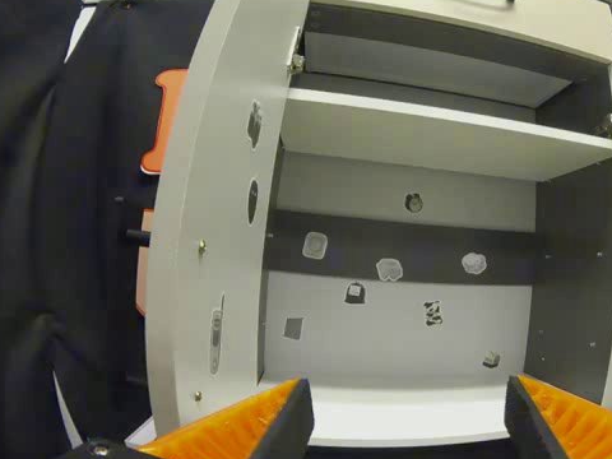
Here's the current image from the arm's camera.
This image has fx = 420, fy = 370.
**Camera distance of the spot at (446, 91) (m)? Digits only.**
0.269

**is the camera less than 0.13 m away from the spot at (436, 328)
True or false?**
false

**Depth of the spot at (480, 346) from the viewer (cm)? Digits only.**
27.9

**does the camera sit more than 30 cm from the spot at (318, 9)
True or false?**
false

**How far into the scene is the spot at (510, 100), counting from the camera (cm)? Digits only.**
26.3

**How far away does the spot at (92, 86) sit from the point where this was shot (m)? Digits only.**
0.513

